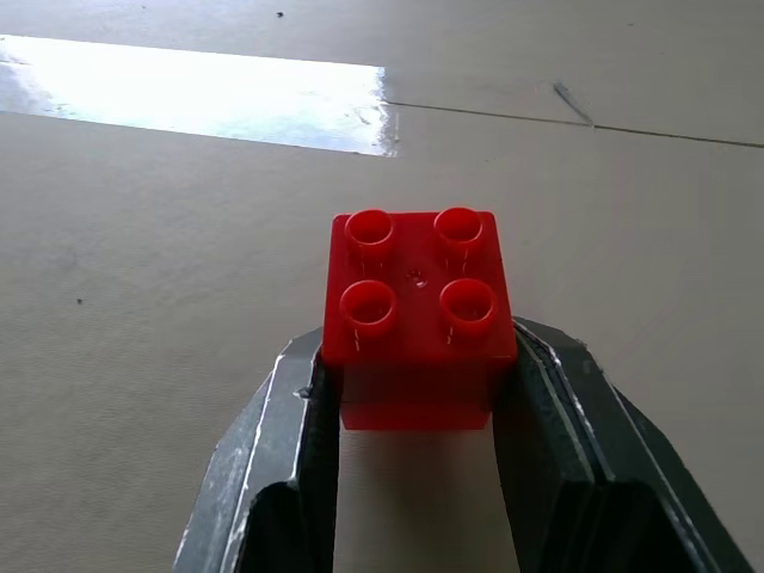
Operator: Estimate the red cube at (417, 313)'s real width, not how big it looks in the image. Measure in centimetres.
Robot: I'd put it at 3 cm.
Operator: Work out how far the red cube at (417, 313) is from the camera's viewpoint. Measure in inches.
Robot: Its depth is about 3 in.
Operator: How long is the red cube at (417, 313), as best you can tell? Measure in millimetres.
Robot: It measures roughly 44 mm.
